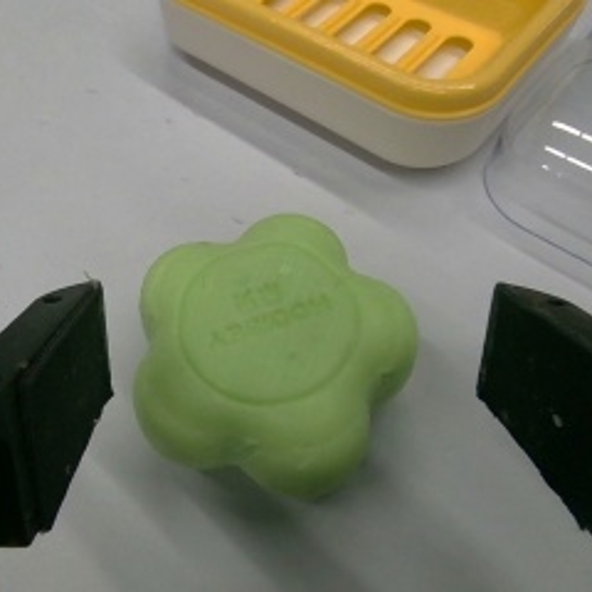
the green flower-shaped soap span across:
6 cm
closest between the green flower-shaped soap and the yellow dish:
the green flower-shaped soap
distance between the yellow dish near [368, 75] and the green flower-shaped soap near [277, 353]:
9 cm
